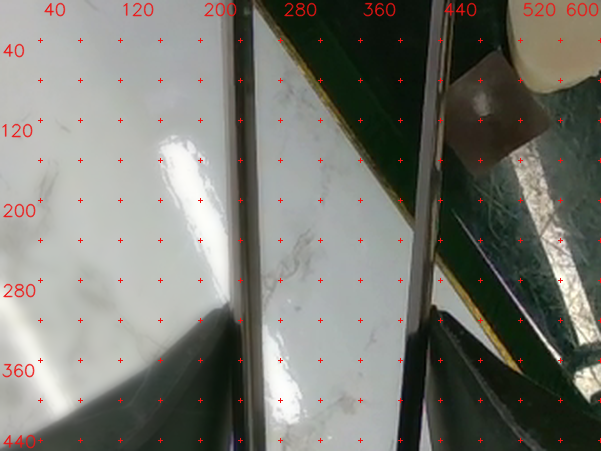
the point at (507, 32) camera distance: 19.8 cm
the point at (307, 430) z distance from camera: 26.3 cm
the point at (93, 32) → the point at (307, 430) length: 16.0 cm
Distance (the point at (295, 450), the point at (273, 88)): 13.6 cm
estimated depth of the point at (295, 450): 26.6 cm
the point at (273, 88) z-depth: 22.6 cm
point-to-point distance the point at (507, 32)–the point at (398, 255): 8.0 cm
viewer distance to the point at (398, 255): 23.6 cm
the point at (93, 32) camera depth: 23.1 cm
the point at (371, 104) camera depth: 21.4 cm
